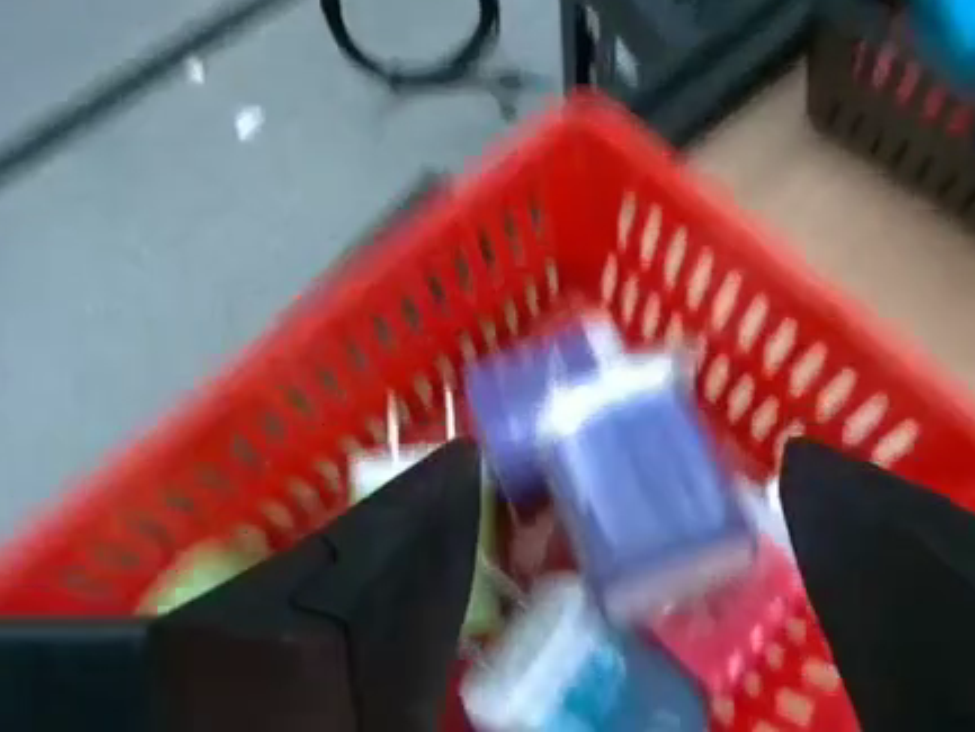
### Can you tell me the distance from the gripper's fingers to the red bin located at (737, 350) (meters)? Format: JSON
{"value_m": 0.053}

